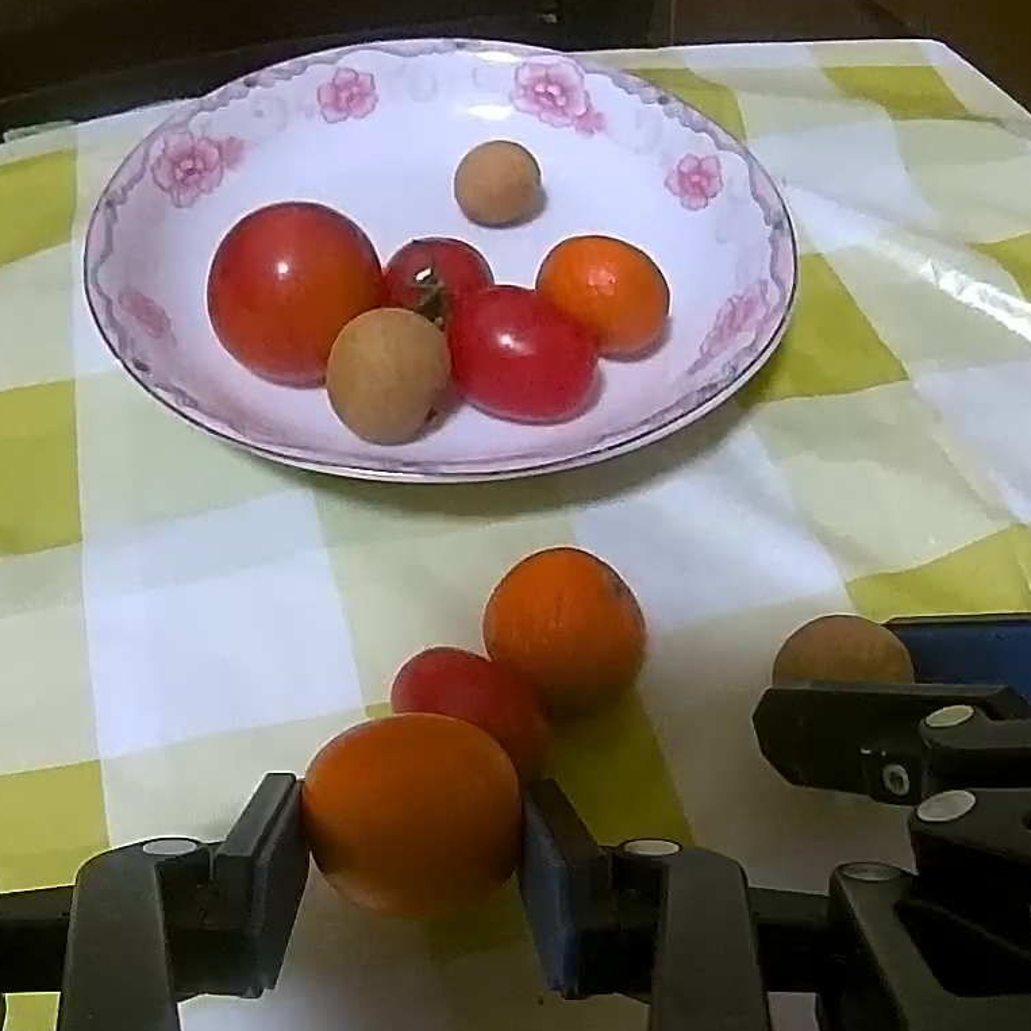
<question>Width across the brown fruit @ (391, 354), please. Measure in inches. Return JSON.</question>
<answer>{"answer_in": 1}</answer>
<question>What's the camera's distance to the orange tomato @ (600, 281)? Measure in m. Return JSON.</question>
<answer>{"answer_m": 0.23}</answer>
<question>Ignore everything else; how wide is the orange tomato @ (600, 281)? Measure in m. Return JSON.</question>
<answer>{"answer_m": 0.03}</answer>
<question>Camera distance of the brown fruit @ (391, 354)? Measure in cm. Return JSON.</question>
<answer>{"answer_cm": 22}</answer>
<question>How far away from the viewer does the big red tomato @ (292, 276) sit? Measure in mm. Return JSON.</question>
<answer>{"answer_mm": 224}</answer>
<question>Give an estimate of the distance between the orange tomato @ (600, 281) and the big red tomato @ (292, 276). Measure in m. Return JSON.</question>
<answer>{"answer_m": 0.07}</answer>
